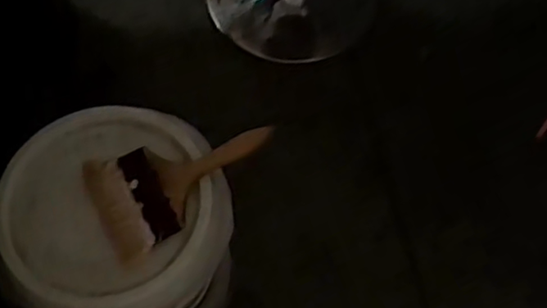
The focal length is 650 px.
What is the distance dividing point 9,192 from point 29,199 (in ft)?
0.077

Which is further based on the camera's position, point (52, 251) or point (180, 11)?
point (180, 11)

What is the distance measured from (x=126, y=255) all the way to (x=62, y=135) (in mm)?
170

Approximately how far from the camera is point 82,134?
2.511 feet

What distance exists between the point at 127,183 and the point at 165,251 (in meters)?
0.090

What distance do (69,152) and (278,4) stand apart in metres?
0.855

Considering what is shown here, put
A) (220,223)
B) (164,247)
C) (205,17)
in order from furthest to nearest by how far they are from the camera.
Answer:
(205,17)
(220,223)
(164,247)

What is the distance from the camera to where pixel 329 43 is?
154.9cm

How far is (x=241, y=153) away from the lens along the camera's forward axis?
0.742 metres

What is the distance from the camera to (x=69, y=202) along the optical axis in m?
0.722

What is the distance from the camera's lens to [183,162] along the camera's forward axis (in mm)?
744

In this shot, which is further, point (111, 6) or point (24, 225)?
point (111, 6)

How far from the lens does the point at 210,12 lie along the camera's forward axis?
1451 mm

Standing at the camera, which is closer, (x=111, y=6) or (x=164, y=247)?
(x=164, y=247)

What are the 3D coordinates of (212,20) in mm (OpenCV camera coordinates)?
(-137, -298, 1455)

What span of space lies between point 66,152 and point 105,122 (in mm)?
64

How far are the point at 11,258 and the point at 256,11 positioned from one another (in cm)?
93.3

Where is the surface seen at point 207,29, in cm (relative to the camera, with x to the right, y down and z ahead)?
(-14.9, -27.9, 146.4)

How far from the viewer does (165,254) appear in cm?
69.7

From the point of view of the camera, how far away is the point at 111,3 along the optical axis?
1.522m

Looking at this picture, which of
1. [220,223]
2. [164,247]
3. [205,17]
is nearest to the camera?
[164,247]

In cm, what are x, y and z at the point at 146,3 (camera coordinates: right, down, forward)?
(-29.0, -34.2, 147.6)

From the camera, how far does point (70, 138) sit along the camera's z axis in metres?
0.760
